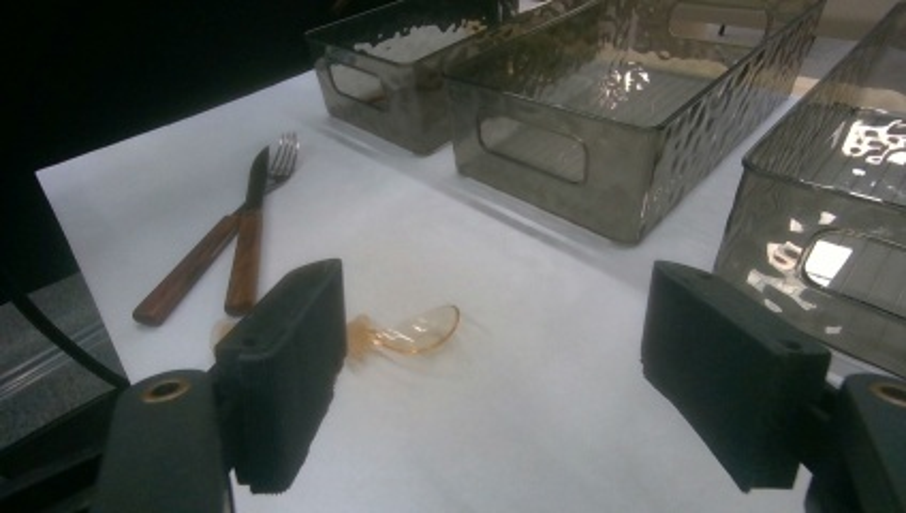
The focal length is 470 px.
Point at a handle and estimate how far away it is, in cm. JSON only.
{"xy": [152, 311], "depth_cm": 26.9}
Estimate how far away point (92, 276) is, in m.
0.314
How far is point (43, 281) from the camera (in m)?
1.216
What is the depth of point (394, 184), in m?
0.357
